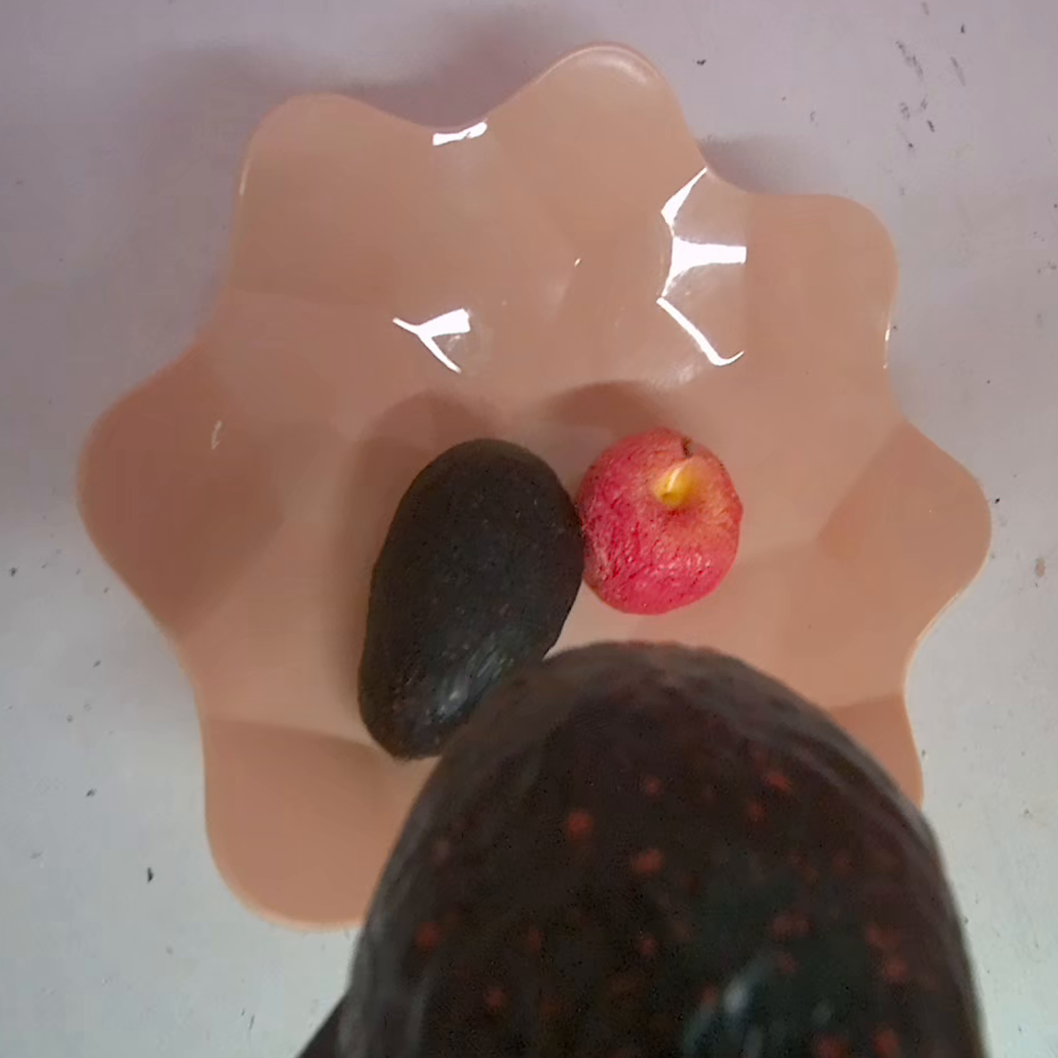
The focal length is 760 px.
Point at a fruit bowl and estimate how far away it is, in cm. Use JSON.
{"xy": [523, 280], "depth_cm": 26.6}
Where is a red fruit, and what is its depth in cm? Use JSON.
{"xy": [660, 503], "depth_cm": 24.3}
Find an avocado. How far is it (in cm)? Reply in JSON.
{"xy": [478, 564], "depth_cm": 21.9}
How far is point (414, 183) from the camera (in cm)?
22.6
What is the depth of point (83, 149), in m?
0.244
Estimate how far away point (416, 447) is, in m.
0.257
